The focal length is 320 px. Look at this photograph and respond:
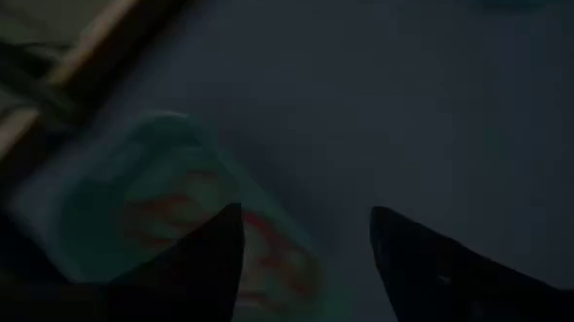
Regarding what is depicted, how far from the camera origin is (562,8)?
0.735 feet

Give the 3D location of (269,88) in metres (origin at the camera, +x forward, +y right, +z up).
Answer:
(0.224, -0.012, 0.051)

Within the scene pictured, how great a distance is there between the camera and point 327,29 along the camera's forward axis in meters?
0.23

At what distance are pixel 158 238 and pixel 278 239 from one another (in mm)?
86

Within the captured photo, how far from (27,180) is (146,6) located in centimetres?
15.4

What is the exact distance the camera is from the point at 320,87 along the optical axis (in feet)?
0.74

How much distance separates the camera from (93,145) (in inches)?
8.95

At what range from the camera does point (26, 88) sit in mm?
204

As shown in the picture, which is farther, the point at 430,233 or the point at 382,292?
the point at 382,292

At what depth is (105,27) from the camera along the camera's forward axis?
21.4 centimetres

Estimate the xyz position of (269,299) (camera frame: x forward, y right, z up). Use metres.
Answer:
(0.220, -0.012, -0.097)

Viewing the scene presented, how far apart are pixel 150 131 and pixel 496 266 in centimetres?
18.5

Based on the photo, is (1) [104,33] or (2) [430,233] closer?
(2) [430,233]

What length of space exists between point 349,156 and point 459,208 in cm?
8.5

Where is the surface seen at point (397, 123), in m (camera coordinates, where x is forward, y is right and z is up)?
(0.223, 0.078, 0.026)

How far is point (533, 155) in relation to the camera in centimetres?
22.2

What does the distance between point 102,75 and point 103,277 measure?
137 mm

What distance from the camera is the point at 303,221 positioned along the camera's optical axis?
222 millimetres

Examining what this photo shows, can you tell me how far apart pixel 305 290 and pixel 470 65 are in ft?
0.64

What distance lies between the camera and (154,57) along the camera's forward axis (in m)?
0.23
